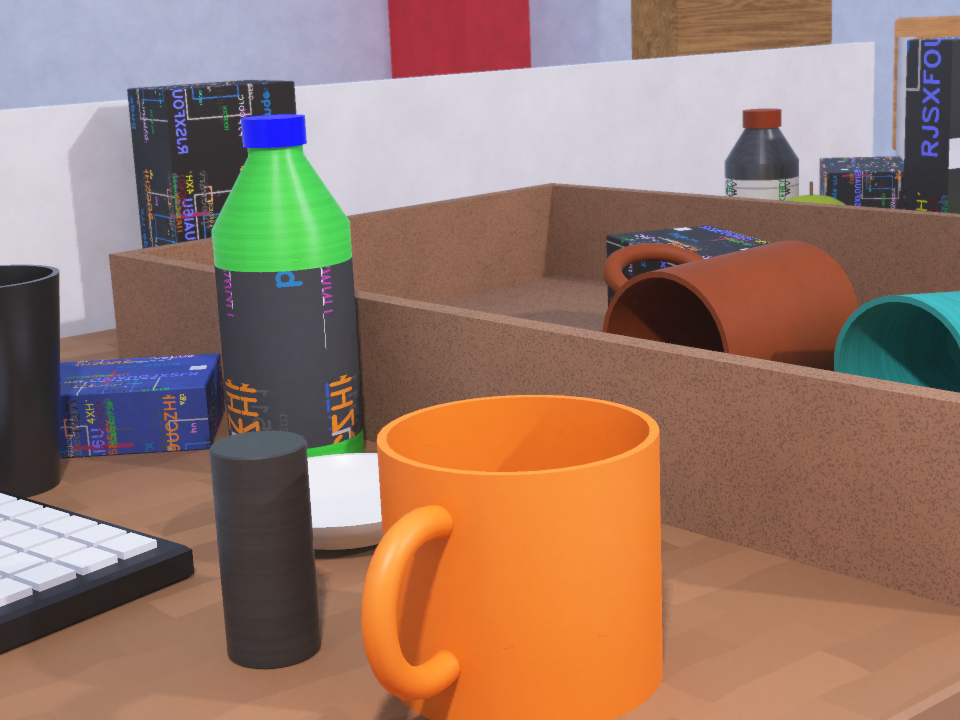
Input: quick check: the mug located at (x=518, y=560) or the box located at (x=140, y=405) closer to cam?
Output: mug
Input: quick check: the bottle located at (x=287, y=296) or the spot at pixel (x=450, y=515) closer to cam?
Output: spot at pixel (x=450, y=515)
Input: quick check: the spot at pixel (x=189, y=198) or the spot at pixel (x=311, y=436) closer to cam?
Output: spot at pixel (x=311, y=436)
